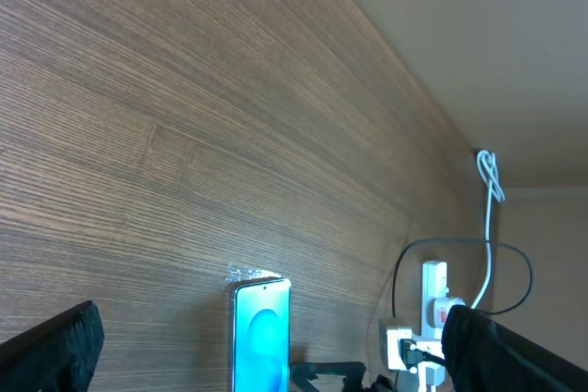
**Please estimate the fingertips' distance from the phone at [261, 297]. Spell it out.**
ten inches

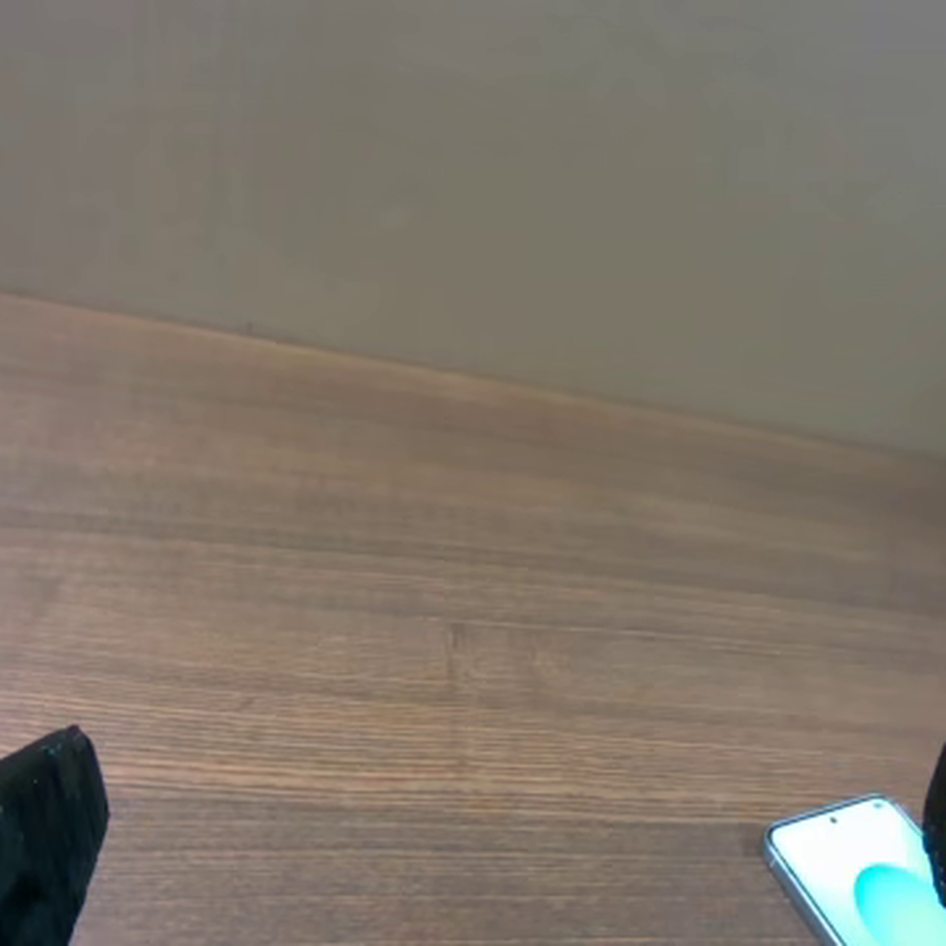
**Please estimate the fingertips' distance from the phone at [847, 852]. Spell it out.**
eleven inches

